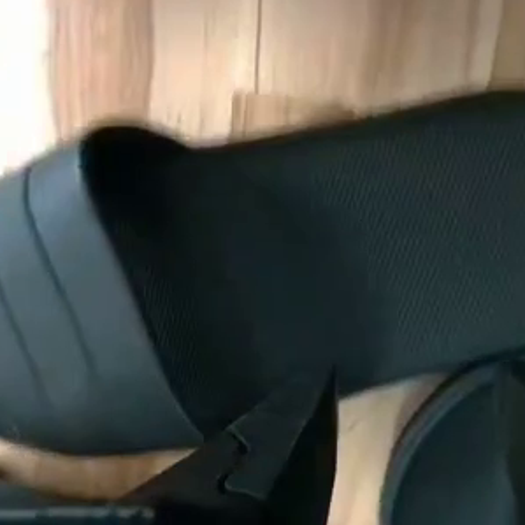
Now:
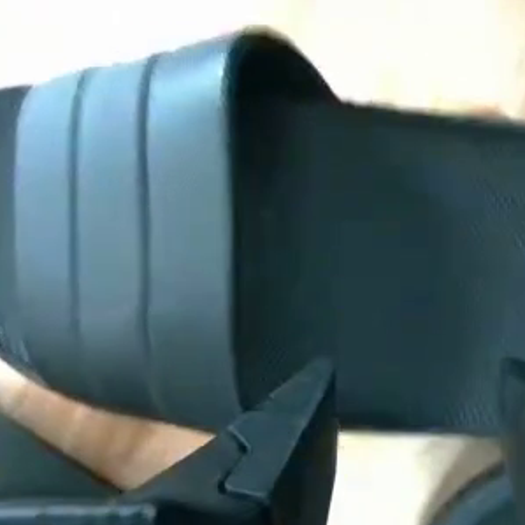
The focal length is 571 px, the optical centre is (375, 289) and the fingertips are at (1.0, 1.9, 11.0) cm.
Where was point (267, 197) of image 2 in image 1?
[160, 245]
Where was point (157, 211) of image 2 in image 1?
[71, 292]
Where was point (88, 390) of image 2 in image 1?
[80, 447]
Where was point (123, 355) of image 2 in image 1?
[92, 411]
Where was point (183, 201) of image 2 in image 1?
[87, 279]
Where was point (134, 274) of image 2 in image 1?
[75, 347]
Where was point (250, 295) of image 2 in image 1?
[175, 328]
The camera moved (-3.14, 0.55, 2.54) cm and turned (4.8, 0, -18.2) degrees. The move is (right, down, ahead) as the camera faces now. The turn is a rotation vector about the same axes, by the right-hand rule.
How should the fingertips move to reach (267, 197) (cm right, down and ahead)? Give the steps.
Match in image 1: (160, 245)
Lens distortion: small
Corrected for the turn = (160, 245) rotated by (-4.8, 0, 18.2) degrees = (178, 228)
Parallax in x = 178 - 267 = -89 px
Pixels from centre = 178 - 375 = -197 px
Depth = (focal length × move right - pixels from centre × move ahead) / parallax = (571 × (-3.14) - (-197) × 2.54) / (-89) = (-1792.94 - (-500.38)) / (-89) = -1292.56 / (-89) = 14.5 cm
Right of the camera = (x - centre x) × depth / focal length = (267 - 375) × 14.5 / 571 = -2.7 cm
Down from the camera = (y - centre y) × depth / focal length = (197 - 289) × 14.5 / 571 = -2.3 cm
Offset = (right, down, depth) - fingertips = (-2.7, -2.3, 14.5) - (1.0, 1.9, 11.0) = (-3.7, -4.2, 3.5) cm
Between the fingers? no
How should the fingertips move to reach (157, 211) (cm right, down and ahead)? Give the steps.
Match in image 1: (71, 292)
Lens distortion: small
Corrected for the turn = (71, 292) rotated by (-4.8, 0, 18.2) degrees = (79, 244)
Parallax in x = 79 - 157 = -78 px
Pixels from centre = 79 - 375 = -296 px
Depth = (focal length × move right - pixels from centre × move ahead) / parallax = (571 × (-3.14) - (-296) × 2.54) / (-78) = (-1792.94 - (-751.84)) / (-78) = -1041.1 / (-78) = 13.3 cm
Right of the camera = (x - centre x) × depth / focal length = (157 - 375) × 13.3 / 571 = -5.1 cm
Down from the camera = (y - centre y) × depth / focal length = (211 - 289) × 13.3 / 571 = -1.8 cm
Offset = (right, down, depth) - fingertips = (-5.1, -1.8, 13.3) - (1.0, 1.9, 11.0) = (-6.1, -3.7, 2.3) cm
Between the fingers? no
